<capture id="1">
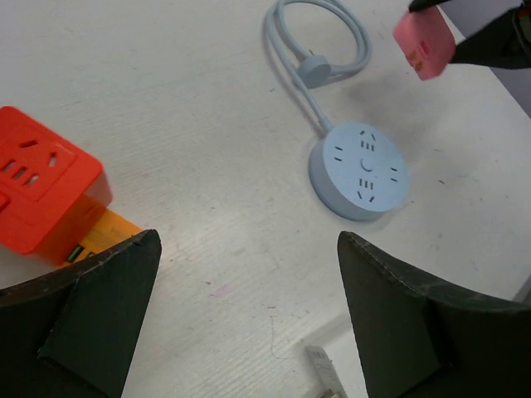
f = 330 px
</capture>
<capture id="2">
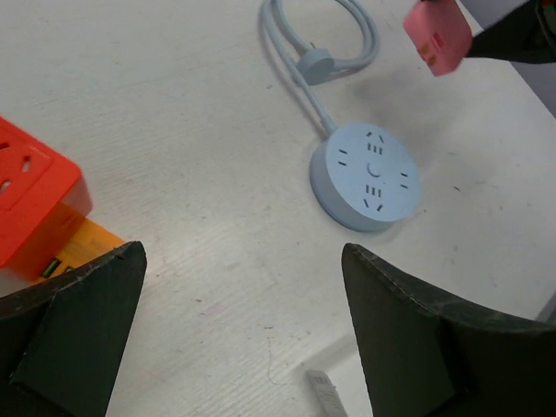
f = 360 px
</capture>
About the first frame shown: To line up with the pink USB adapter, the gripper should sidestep right.
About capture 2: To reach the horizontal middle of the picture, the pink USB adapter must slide left.
